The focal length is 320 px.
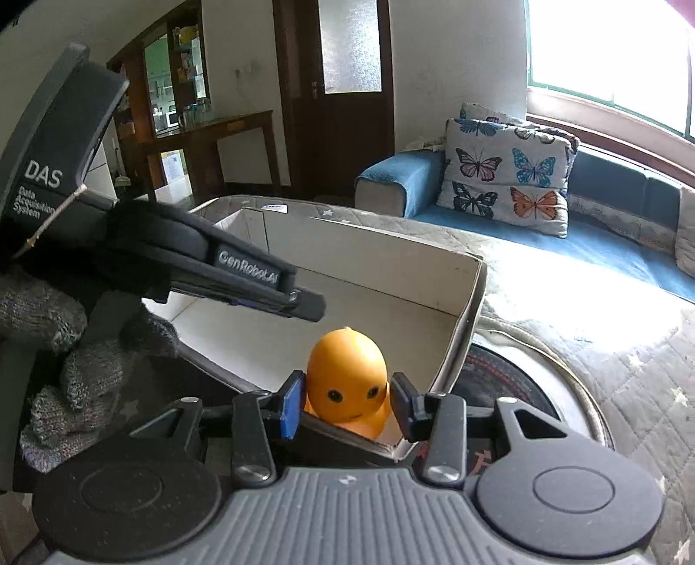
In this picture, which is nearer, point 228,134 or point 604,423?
point 604,423

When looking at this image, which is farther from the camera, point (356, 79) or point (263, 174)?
point (263, 174)

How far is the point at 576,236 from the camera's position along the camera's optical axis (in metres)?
1.141

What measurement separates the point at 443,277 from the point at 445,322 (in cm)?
4.7

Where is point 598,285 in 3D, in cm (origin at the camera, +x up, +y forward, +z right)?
(2.1, 33.4, 33.4)

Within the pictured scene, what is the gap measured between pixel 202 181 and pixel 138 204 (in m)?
3.061

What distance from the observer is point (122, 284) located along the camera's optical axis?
11.2 cm

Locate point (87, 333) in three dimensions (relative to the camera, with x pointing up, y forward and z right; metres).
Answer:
(-0.013, 0.103, -0.109)

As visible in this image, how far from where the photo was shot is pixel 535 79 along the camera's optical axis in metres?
1.605

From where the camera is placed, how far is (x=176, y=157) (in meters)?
3.570

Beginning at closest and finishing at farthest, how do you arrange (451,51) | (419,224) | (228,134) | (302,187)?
(419,224)
(451,51)
(228,134)
(302,187)

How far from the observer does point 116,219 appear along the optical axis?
8.5cm

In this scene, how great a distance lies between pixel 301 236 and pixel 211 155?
8.965 feet

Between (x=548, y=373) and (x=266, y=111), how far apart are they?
96.66 inches

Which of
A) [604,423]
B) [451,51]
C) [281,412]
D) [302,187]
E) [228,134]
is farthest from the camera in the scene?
[302,187]

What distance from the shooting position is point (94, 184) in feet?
9.376

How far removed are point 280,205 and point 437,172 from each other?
109.7cm

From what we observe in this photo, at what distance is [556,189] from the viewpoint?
1.152 meters

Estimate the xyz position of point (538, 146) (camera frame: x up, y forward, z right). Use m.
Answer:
(0.686, 1.126, 0.848)

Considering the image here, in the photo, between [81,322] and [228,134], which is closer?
[81,322]

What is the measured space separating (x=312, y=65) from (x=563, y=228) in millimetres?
2050

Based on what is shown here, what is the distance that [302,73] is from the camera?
6.387 feet

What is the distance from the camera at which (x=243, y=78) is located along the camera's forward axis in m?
1.984
